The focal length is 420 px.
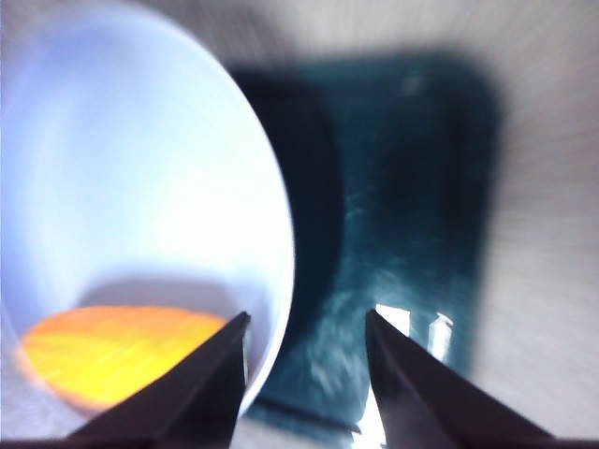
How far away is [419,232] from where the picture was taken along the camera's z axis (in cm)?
16.2

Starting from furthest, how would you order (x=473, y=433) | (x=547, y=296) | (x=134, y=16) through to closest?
(x=134, y=16) > (x=547, y=296) > (x=473, y=433)

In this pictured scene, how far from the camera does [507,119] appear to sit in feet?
0.479

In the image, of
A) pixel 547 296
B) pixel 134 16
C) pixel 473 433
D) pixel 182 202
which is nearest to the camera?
pixel 473 433

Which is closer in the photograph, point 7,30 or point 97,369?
point 97,369

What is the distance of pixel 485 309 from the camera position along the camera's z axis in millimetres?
158

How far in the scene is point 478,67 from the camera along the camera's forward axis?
146 mm

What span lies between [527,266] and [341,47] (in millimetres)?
107

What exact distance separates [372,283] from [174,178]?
4.25 inches

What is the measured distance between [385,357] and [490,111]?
0.097m

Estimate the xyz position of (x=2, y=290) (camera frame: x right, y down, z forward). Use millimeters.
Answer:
(-173, 38, 239)

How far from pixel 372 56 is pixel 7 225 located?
0.220 metres

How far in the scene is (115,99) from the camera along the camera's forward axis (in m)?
0.213

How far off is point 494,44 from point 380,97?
0.042 m

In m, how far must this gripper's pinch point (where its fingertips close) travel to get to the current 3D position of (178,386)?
0.050

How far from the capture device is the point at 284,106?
0.179 metres

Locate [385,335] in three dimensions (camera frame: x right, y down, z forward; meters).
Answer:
(0.019, 0.027, 0.103)

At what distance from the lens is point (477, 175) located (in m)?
0.152

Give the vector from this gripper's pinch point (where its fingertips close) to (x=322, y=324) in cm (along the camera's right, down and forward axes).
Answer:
(0.6, 1.4, 6.1)

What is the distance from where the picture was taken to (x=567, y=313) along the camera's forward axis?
0.147 m

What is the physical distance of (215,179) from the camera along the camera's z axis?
19.5 centimetres

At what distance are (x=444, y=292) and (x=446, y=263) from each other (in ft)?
0.037

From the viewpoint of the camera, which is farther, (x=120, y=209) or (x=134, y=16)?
(x=120, y=209)

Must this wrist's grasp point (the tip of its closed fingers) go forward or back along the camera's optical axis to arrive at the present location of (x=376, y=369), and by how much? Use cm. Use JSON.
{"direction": "back", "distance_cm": 1.7}

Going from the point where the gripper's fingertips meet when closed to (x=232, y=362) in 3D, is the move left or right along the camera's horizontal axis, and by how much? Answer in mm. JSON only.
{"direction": "left", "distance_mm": 18}

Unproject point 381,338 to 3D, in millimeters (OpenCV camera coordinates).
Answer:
(18, 27, 101)
